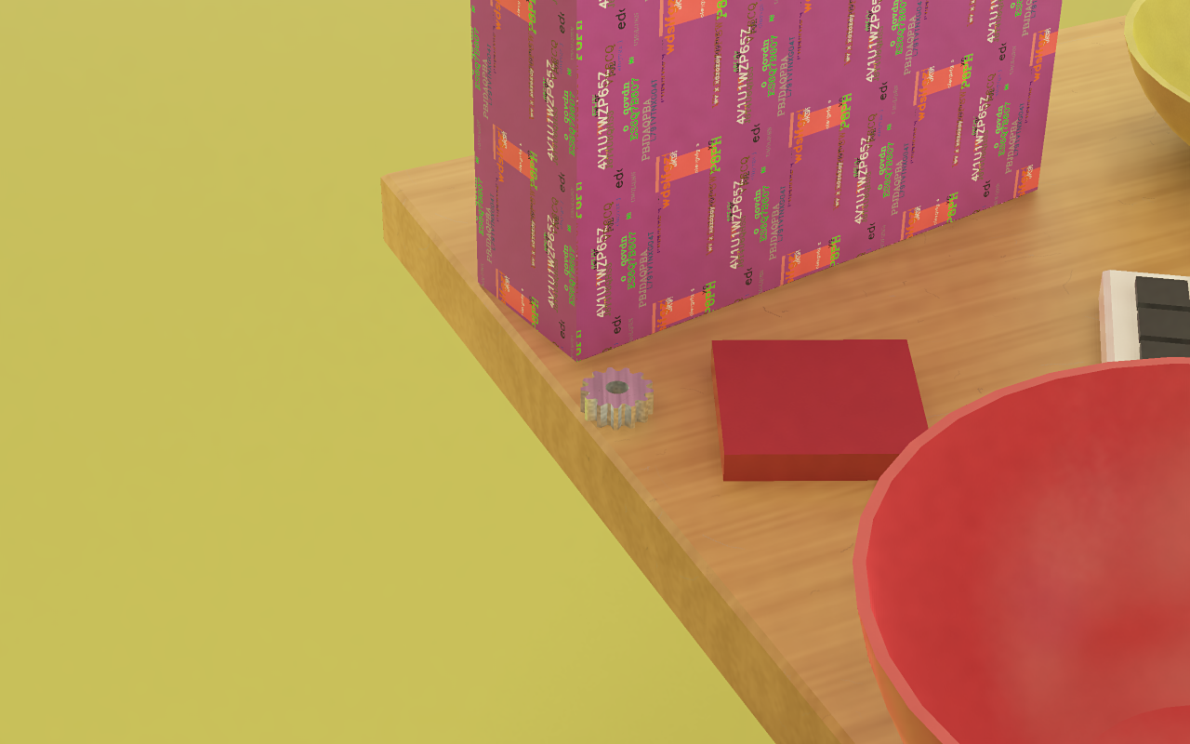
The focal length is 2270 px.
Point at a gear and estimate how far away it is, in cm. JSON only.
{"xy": [616, 398], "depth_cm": 67.3}
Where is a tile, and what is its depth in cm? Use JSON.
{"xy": [813, 407], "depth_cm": 66.7}
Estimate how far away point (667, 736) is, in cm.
161.6
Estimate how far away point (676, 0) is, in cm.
65.6
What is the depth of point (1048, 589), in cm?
57.4
